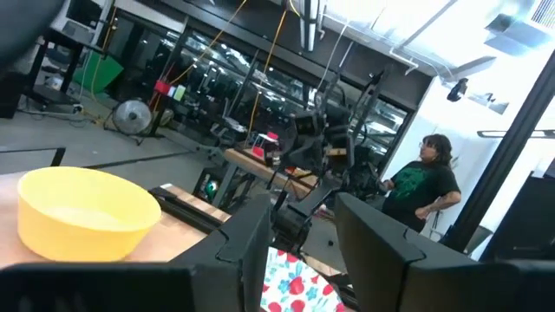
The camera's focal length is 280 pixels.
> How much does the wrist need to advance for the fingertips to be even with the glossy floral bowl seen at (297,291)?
about 5.5 inches
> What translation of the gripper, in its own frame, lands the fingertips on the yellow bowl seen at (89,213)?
8.8 inches left, then 4.3 inches down, then 6.9 inches forward
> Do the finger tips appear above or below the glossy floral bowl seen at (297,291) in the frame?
above
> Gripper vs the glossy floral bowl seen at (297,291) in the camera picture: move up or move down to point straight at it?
down
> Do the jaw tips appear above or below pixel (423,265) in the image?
above
